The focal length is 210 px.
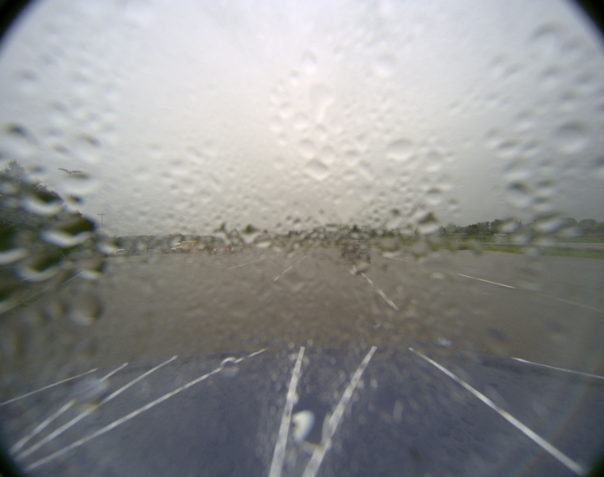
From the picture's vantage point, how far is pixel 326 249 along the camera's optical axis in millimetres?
33276

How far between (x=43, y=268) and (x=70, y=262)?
750cm

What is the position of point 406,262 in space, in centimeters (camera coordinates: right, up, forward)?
(662, -140, 1355)

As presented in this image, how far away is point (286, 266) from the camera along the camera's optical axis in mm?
13551

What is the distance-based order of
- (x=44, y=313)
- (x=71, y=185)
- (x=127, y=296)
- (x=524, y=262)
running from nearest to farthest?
(x=44, y=313) → (x=127, y=296) → (x=524, y=262) → (x=71, y=185)

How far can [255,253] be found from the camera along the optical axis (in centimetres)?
2848

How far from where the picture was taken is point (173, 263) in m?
17.3

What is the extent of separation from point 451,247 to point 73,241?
38.6 metres

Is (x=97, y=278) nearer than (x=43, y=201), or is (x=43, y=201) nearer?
(x=97, y=278)

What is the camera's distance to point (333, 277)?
368 inches

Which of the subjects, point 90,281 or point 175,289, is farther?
point 90,281

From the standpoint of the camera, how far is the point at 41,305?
20.2ft

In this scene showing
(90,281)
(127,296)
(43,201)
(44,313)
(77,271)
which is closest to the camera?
(44,313)

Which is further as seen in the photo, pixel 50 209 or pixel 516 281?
pixel 50 209

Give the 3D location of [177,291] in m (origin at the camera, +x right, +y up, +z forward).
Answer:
(-4.39, -1.77, 7.42)

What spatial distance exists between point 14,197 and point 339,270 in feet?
59.5

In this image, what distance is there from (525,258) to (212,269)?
736 inches

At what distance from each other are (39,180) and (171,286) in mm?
12755

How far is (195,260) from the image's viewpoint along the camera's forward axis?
19514 mm

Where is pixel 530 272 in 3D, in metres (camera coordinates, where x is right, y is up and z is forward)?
(9.21, -1.28, 8.61)

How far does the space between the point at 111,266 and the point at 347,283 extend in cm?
1822

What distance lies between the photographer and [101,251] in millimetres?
37391

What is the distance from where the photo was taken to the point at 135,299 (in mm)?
6513
